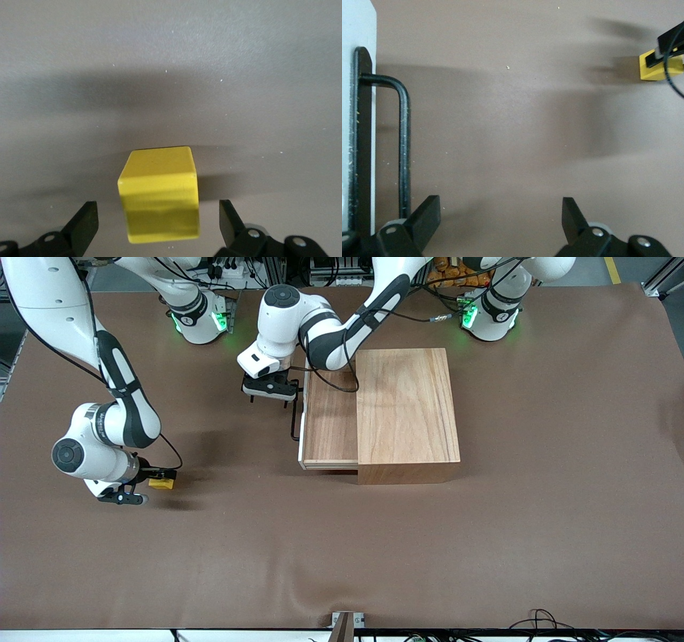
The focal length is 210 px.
> To have my jaws aim straight at the block located at column 160, row 197, which way in my camera view: up or down? Answer in a sentence.
The answer is up.
> I want to know how far the block located at column 160, row 197 is from the camera. Tell me briefly.
Close to 5 inches.
